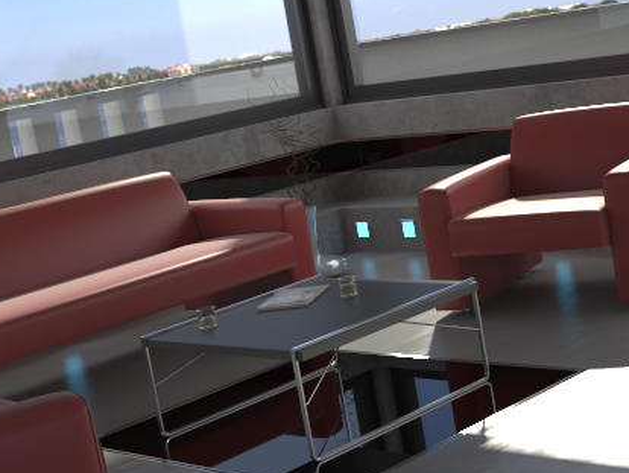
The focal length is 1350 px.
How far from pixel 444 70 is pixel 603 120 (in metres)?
2.23

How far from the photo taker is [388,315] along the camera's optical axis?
5.17 meters

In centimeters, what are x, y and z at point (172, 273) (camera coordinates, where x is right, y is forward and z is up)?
(-69, 663, -18)

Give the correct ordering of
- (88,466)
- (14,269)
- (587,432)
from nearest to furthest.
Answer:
(88,466) < (587,432) < (14,269)

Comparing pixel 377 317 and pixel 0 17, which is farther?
pixel 0 17

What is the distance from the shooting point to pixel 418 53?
9.19 m

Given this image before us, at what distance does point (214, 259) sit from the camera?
268 inches

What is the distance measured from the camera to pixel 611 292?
22.0 feet

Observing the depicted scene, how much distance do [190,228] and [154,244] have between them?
0.27 m

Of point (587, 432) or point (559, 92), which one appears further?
point (559, 92)

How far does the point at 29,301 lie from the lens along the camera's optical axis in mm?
6353

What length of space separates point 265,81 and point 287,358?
188 inches

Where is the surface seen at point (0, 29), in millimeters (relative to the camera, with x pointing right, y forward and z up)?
(-1850, 8068, 1222)

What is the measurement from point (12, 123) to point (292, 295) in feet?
9.82

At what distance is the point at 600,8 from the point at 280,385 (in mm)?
3379

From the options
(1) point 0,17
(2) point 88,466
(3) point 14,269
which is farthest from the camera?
(1) point 0,17

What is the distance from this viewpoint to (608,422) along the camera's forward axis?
4.77 meters

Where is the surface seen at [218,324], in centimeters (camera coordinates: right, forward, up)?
(-39, 558, -36)

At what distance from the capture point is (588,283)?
6995mm

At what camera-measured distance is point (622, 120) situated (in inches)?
273

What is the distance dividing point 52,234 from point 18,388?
81cm

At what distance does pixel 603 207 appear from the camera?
20.4 ft

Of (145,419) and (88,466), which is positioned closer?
(88,466)
